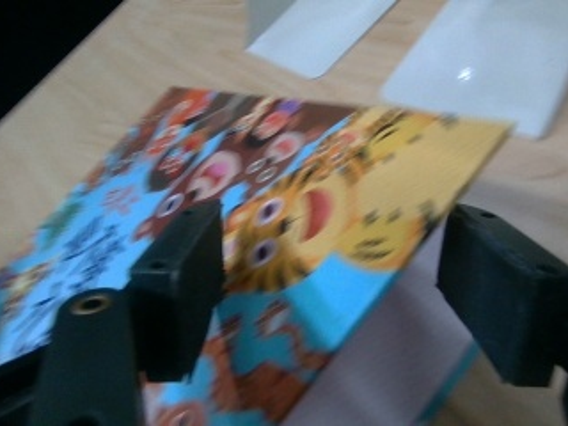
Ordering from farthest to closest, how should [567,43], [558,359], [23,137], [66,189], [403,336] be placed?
[23,137] → [66,189] → [567,43] → [403,336] → [558,359]

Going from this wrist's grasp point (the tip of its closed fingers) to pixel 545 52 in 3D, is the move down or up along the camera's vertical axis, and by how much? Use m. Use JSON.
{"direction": "up", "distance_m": 0.079}

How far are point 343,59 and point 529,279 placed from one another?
199mm

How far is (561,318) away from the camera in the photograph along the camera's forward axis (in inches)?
2.57

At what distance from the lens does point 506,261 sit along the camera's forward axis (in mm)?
71

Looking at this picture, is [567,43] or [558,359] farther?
[567,43]

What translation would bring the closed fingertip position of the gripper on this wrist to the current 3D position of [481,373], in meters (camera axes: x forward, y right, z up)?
(0.010, 0.052, -0.045)

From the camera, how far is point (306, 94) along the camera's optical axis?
23.3 centimetres

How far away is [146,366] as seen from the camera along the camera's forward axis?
7.4 centimetres

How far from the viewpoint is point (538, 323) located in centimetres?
6.6

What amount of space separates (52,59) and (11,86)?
0.067 m

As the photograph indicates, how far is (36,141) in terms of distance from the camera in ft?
1.287

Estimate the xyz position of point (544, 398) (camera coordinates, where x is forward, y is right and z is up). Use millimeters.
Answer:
(112, 77, -55)

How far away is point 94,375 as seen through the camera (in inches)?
2.04

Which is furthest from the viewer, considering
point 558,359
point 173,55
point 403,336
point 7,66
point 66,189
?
point 7,66

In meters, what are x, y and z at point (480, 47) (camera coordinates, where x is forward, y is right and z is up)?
(0.188, 0.098, 0.083)

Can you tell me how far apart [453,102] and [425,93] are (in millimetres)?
16

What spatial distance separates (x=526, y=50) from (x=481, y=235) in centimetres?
14.2

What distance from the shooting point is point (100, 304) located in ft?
0.229

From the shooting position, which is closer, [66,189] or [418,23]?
[418,23]

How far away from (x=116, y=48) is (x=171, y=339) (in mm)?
435

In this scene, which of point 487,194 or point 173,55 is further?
point 173,55

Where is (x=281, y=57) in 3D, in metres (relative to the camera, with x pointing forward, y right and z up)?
(0.263, -0.002, 0.106)

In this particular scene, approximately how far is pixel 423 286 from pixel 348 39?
16.7 centimetres

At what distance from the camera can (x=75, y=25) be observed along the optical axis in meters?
0.572

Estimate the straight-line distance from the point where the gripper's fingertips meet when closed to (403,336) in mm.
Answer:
57

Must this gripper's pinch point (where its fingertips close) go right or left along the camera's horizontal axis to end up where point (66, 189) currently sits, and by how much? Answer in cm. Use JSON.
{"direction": "left", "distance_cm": 18.6}
